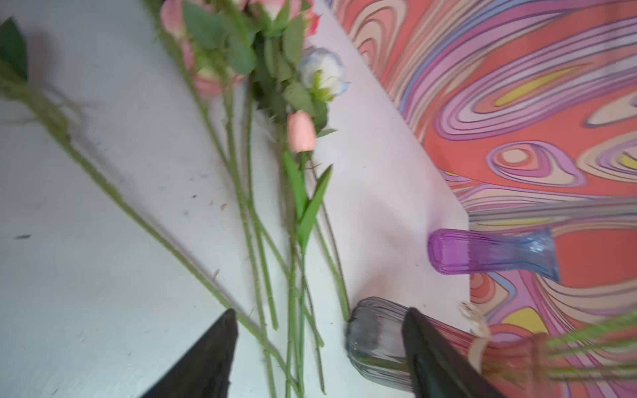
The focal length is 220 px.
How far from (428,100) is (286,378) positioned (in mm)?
607

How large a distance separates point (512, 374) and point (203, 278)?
29.4 centimetres

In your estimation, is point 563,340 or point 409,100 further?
point 409,100

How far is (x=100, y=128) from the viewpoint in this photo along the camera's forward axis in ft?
0.594

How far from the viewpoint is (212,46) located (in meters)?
0.205

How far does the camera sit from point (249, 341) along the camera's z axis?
0.235m

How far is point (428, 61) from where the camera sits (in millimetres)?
493

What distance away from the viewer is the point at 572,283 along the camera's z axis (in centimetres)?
61.9

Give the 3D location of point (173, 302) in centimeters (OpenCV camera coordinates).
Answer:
(-13.1, 8.9, 19.7)

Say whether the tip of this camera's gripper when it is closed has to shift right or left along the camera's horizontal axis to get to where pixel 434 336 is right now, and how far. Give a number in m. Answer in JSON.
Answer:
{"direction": "right", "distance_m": 0.036}

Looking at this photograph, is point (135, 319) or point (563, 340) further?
point (563, 340)

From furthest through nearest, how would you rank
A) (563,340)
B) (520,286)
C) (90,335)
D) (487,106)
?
(520,286)
(487,106)
(563,340)
(90,335)

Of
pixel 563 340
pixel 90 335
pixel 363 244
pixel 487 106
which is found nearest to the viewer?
pixel 90 335

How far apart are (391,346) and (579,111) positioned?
63.8cm

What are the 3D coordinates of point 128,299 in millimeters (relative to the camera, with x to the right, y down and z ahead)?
(-154, 78, 178)

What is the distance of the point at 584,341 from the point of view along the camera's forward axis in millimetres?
200

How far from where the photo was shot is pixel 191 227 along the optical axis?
215 millimetres

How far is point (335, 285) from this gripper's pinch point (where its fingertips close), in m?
0.248

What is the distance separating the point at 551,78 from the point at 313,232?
1.890ft

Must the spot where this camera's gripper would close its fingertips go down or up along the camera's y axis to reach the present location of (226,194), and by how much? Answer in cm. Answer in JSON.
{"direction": "up", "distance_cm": 5.2}

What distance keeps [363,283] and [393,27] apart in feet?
1.555

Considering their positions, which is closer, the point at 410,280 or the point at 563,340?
the point at 563,340

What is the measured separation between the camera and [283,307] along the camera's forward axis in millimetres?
267

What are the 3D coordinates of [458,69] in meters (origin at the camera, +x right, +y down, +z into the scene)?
(0.304, -0.260, 0.490)

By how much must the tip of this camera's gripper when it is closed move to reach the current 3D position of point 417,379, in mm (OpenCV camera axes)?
(28, -3, -32)

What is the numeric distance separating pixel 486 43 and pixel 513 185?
471 millimetres

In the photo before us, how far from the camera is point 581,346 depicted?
19.9cm
